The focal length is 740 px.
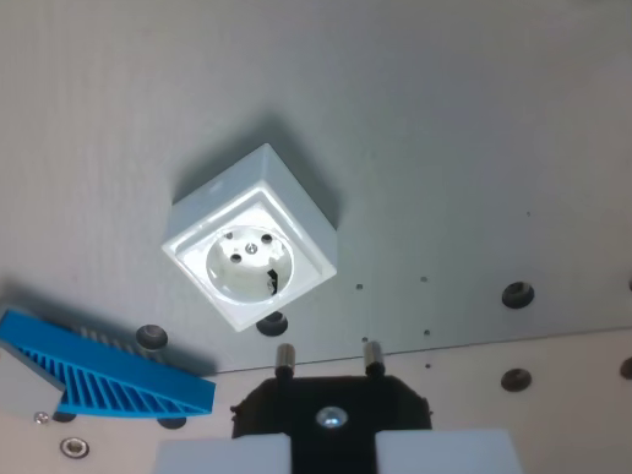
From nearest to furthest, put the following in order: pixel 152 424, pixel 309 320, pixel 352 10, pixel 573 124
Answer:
pixel 352 10
pixel 573 124
pixel 309 320
pixel 152 424

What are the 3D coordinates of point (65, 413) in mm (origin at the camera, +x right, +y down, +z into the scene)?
(-153, 108, 454)

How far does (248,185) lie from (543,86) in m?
0.15

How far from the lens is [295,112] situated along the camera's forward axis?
36.4cm

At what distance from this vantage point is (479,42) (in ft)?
1.15

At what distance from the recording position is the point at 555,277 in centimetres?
41.4

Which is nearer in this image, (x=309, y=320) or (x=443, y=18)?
(x=443, y=18)

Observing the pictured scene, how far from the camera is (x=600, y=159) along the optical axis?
0.38m

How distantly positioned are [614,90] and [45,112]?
27.6 cm

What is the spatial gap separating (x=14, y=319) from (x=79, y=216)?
0.07 meters

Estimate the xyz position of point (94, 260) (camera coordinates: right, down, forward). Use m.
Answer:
(-0.119, 0.013, 0.402)

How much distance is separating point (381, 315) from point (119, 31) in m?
0.20

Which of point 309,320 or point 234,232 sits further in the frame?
point 309,320

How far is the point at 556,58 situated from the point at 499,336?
6.35 inches

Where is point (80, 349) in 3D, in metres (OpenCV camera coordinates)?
(-0.129, 0.062, 0.407)

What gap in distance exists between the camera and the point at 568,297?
42.1 cm

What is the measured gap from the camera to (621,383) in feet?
1.48

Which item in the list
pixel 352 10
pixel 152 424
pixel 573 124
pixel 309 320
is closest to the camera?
pixel 352 10

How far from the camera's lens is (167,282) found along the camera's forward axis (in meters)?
0.41

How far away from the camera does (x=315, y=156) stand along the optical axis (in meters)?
0.38

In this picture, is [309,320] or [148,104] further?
[309,320]

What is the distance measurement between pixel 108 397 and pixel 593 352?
28.0cm

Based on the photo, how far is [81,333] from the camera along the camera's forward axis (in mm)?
426
